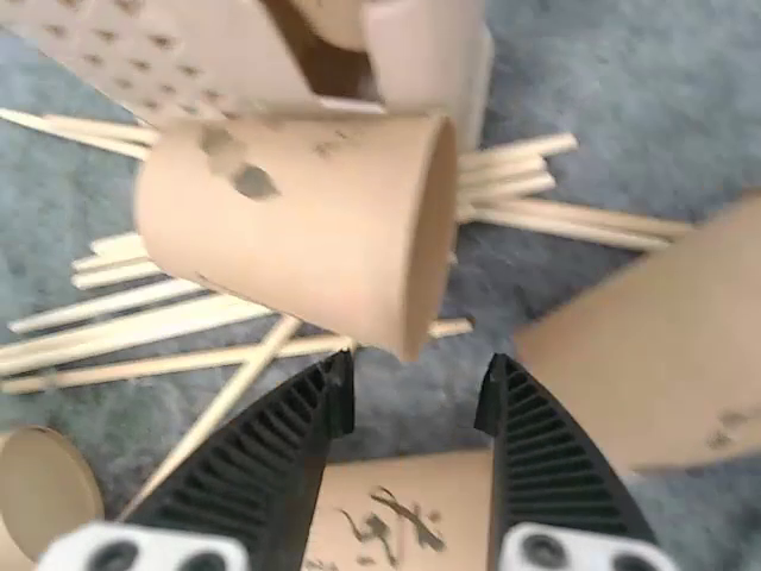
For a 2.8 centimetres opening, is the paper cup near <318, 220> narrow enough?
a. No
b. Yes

a. No

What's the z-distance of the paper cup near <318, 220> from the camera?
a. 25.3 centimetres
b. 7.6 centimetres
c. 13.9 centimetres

c. 13.9 centimetres

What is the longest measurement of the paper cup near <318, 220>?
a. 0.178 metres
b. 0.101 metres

b. 0.101 metres

